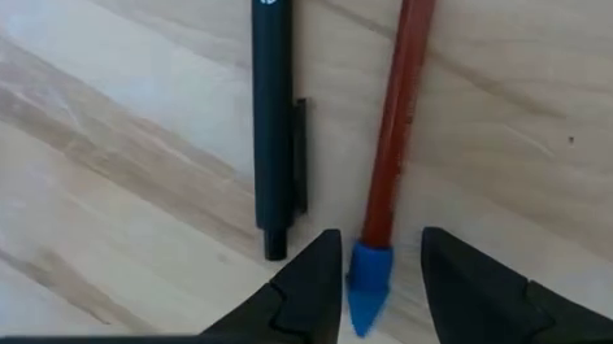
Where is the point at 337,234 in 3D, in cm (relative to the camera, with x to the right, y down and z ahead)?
(0.8, 1.5, 10.1)

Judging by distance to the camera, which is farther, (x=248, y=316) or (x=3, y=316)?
(x=3, y=316)

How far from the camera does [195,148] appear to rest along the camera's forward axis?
0.115 meters

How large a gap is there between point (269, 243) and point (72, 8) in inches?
3.28

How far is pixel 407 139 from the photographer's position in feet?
0.319

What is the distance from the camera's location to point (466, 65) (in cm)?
9.0

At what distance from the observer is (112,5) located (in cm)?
11.4

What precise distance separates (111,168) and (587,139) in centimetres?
12.3

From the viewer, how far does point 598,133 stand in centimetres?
8.5

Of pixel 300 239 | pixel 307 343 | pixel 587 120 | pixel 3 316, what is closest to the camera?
pixel 307 343

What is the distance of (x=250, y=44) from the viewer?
10.5cm

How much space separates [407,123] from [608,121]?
0.043 meters

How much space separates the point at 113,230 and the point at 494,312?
4.23 inches

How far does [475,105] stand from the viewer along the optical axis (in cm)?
9.1

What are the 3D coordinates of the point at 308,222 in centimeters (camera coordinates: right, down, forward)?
(0.1, 1.3, 10.9)

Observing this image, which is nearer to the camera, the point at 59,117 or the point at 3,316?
the point at 59,117

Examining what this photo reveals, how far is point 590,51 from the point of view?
8.2 cm
